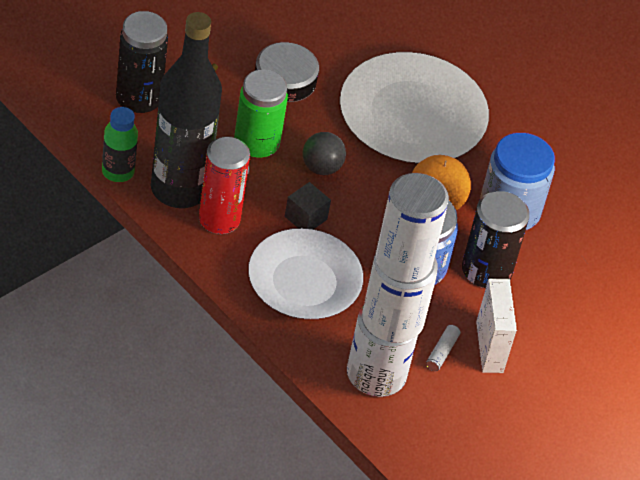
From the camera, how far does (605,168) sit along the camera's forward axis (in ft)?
10.158

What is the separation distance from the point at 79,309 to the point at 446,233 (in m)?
1.176

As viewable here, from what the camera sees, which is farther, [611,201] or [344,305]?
[611,201]

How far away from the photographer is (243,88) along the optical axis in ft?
9.718

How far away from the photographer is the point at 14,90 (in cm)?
305.7

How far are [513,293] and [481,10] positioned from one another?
1.664ft

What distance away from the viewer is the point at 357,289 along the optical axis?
288.8 cm

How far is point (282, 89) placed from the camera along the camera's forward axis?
9.716 ft

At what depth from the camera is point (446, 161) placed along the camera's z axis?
295.7 centimetres

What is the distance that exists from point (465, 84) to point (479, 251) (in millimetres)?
342

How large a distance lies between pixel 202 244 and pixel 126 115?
18.9 cm

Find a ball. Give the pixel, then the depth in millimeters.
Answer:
[324,153], 2985 millimeters

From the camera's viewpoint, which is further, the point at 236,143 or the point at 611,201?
the point at 611,201

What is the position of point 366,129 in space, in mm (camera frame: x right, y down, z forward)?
(62, -147, 3073)

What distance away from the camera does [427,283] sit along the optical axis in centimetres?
265.1

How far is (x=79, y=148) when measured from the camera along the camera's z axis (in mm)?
3006

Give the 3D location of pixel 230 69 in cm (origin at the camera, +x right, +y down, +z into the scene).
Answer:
(-12.1, -23.1, 312.9)

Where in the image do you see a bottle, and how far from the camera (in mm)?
[186, 119], 2833 mm
